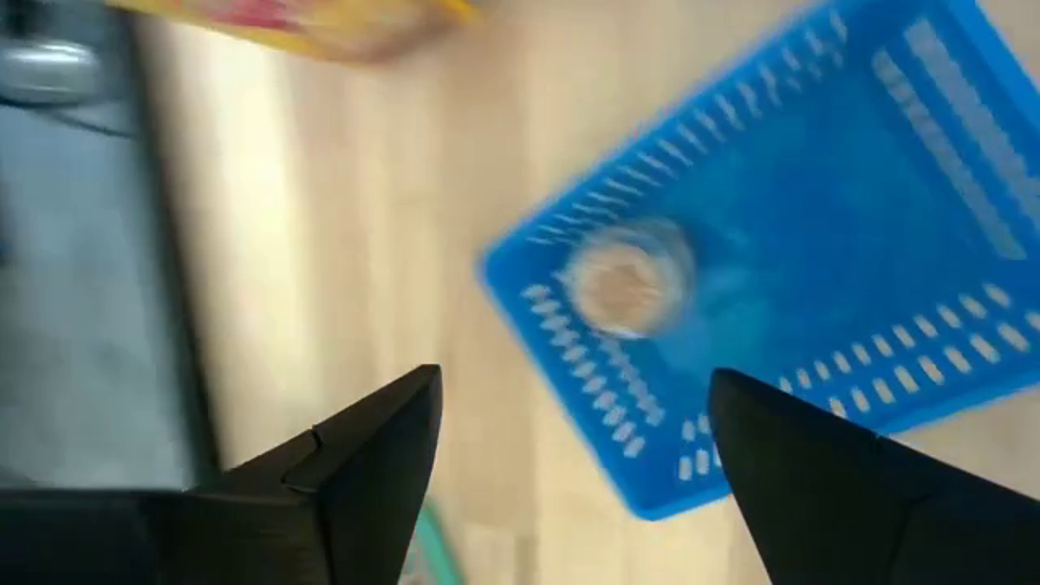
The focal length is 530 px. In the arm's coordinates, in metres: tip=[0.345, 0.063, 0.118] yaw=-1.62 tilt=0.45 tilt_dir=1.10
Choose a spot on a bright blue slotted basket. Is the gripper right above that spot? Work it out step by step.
Bright blue slotted basket: pixel (839, 169)
Where the gripper would land: (643, 323)
Error right in the image ≈ 0.058 m
Error up in the image ≈ 0.050 m
Image right, in the arm's axes = (cos(yaw), sin(yaw)) = (cos(-1.62), sin(-1.62)) = (-0.049, -0.999)
Image up, in the arm's axes = (-sin(yaw), cos(yaw)) = (0.999, -0.049)
Move = error right × image right + error up × image up = 0.058 × (-0.049, -0.999) + 0.050 × (0.999, -0.049) = (0.047, -0.060) m
Target = tip + move = (0.345, 0.063) + (0.047, -0.060) = (0.392, 0.003) m
Length of the move = √(0.047² + (-0.060)²) = 0.076 m
Lined up (within 0.02 m)? 0.076 ≥ 0.02, so no
